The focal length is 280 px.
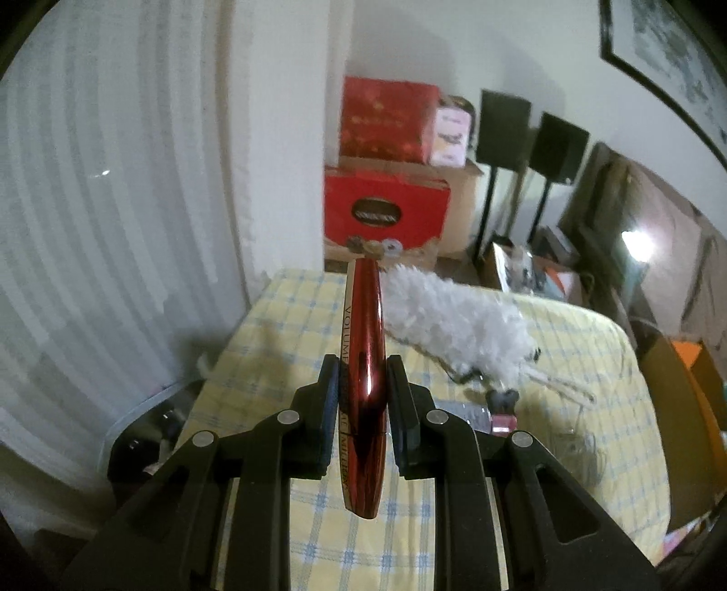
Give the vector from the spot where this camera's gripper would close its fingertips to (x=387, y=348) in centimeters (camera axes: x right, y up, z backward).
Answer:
(3.0, -2.7, -17.8)

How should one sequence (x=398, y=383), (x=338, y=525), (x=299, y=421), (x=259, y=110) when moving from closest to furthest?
1. (x=299, y=421)
2. (x=398, y=383)
3. (x=338, y=525)
4. (x=259, y=110)

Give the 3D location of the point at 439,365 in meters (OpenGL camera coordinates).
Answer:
(0.085, -0.080, -0.292)

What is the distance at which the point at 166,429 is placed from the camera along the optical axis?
1.265 ft

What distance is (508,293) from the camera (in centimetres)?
39.6

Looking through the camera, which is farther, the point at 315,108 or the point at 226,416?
the point at 315,108

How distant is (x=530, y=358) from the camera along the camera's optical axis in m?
0.295

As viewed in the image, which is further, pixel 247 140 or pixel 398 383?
pixel 247 140

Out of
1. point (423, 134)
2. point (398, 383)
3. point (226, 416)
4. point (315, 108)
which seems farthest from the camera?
point (423, 134)

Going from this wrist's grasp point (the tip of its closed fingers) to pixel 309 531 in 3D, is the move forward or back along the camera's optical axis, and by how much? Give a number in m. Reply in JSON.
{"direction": "forward", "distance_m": 0.026}

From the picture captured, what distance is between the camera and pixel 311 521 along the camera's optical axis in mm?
164

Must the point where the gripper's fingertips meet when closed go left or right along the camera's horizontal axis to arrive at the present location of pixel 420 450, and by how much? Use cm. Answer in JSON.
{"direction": "right", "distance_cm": 1.7}

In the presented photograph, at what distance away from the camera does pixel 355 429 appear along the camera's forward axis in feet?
0.331

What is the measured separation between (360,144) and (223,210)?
1.337 feet

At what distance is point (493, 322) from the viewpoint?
0.822 ft

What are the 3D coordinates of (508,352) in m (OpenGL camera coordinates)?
(0.146, -0.059, -0.245)

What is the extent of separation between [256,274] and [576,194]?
1193 mm

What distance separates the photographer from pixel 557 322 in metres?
0.351

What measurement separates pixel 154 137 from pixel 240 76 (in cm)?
12.3

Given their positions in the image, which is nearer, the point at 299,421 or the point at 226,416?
the point at 299,421

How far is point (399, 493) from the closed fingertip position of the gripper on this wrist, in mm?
144

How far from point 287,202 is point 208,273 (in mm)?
180

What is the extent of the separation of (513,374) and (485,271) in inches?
21.89

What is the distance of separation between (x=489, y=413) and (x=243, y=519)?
232 millimetres

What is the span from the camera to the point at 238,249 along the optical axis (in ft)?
1.247

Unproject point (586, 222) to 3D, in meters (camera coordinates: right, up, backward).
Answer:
(0.897, 0.282, -0.823)

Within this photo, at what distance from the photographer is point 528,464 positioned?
0.053 metres
